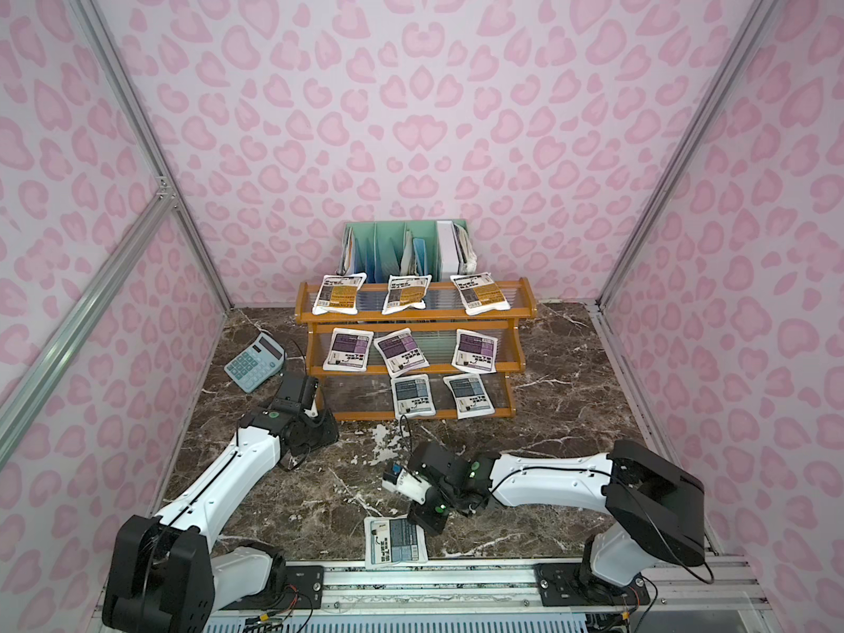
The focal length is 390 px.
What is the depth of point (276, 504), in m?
0.859
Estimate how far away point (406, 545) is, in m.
0.786
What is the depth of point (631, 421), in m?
0.978
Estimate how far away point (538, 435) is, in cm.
95.3
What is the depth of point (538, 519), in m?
0.832
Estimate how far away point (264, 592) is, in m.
0.635
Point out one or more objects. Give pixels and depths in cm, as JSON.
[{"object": "white coffee bag face down", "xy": [339, 293], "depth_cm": 81.9}, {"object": "green file organizer with folders", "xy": [442, 250], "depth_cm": 98.0}]
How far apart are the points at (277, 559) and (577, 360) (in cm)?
88.7
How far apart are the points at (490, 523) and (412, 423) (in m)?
0.278
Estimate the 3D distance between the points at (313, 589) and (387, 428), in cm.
36.3
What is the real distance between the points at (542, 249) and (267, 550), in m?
0.998
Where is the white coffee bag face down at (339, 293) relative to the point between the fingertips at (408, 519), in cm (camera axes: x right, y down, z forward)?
-14.2, -46.8, 0.5
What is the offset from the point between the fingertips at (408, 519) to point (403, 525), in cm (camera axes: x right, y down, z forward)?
-1.0, 0.9, -0.3
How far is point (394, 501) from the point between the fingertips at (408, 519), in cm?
5.5
